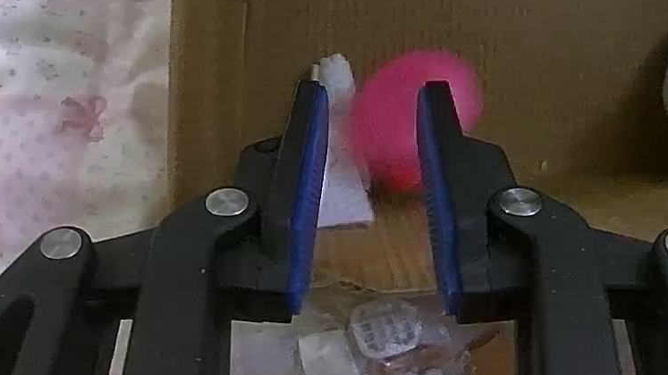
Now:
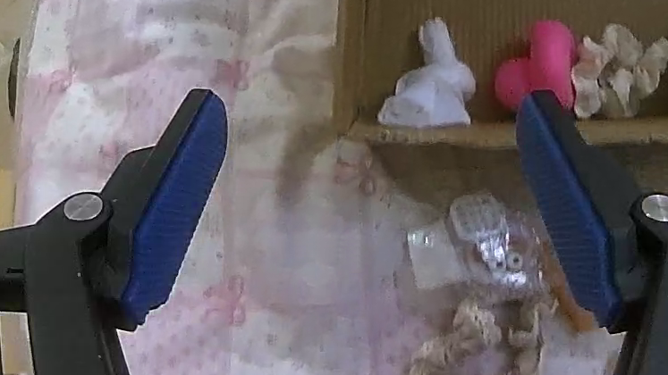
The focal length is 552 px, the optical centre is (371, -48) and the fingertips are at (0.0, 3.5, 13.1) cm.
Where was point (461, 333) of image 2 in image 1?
out of view
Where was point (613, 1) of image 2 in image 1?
[567, 33]
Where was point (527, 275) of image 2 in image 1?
out of view
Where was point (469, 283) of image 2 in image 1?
out of view
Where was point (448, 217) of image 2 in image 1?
[349, 328]
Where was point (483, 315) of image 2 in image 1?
out of view
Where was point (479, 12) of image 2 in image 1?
[394, 46]
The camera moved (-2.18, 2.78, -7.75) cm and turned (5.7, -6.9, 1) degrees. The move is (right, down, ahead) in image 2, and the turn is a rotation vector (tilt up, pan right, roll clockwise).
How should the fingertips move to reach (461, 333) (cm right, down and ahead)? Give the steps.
Match in image 1: out of view, so can't triangulate
Depth by eye ≈ 18.8 cm
Right of the camera ≈ 3.8 cm
Down from the camera ≈ 16.0 cm
From the fingertips = (right, down, depth) − fingertips = (3.8, 16.0, 18.8) − (0.0, 3.5, 13.1) = (3.8, 12.5, 5.7) cm
Between the fingers? no
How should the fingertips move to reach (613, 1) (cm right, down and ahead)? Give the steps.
Match in image 1: (567, 33)
Lens distortion: large, but it mostly cancels out here
Corrected for the turn = (567, 33) rotated by (-5.7, 6.9, -1) degrees = (653, 92)
Parallax in y = 92 − 1 = 91 px
Pixels from centre = 92 − (-48) = 140 px
Depth = (focal length × move down − pixels from centre × move ahead) ÷ parallax = (552 × 2.78 − 140 × (-7.75)) ÷ 91 = (1534.56 − (-1085)) ÷ 91 = 2619.56 ÷ 91 = 28.8 cm
Right of the camera ≈ 13.6 cm
Down from the camera ≈ 2.8 cm
From the fingertips = (right, down, depth) − fingertips = (13.6, 2.8, 28.8) − (0.0, 3.5, 13.1) = (13.6, -0.7, 15.7) cm
Between the fingers? no
